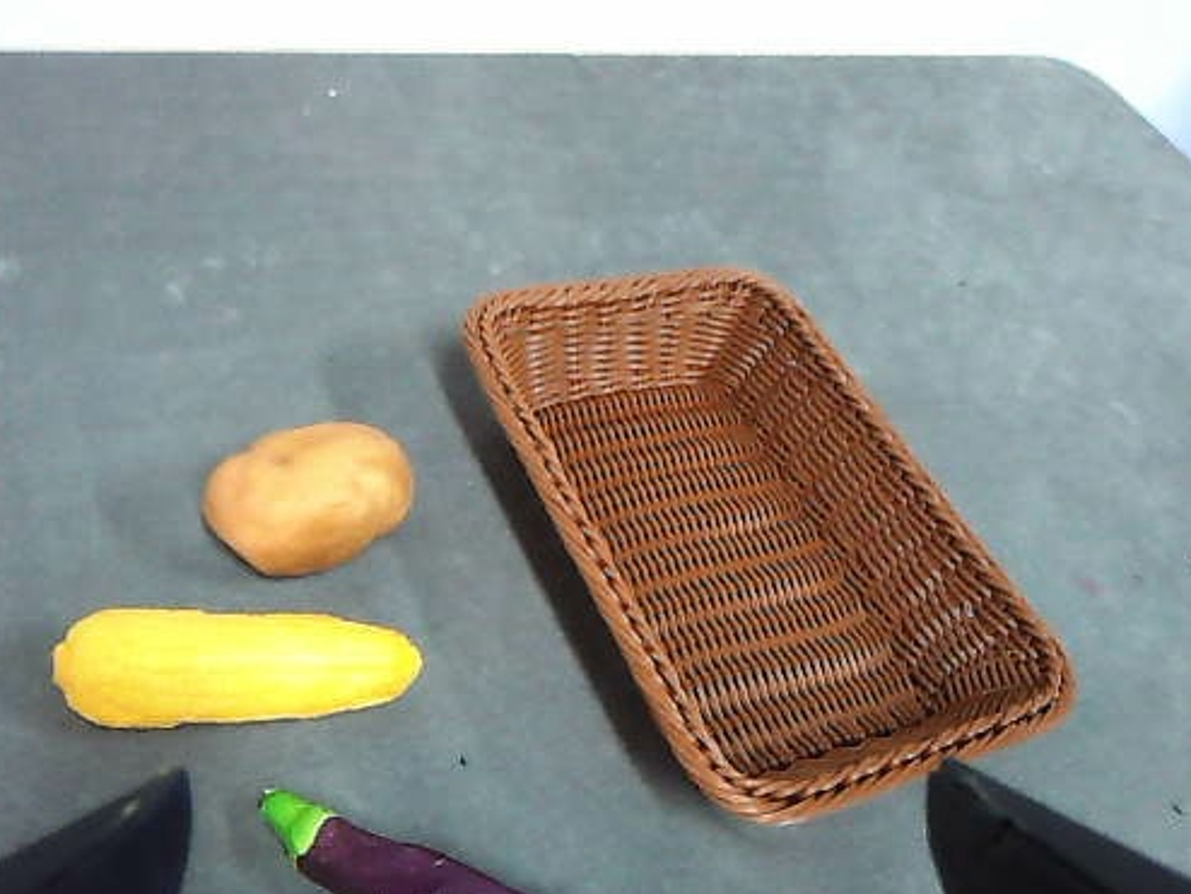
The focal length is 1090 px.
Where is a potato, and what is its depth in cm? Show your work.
Position in the image: (300, 500)
Opposite edges: (229, 545), (397, 440)
Apparent size = √((397 - 229)² + (545 - 440)²) = 198 px
Actual size ≈ 8.5 cm
Depth = focal length · actual size / apparent size = 1090 · 8.5 / 198 = 46.8 cm
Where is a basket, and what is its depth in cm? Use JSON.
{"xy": [820, 632], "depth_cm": 52.9}
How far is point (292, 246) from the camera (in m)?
0.614
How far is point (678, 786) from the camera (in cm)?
47.1
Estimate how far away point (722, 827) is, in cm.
46.4
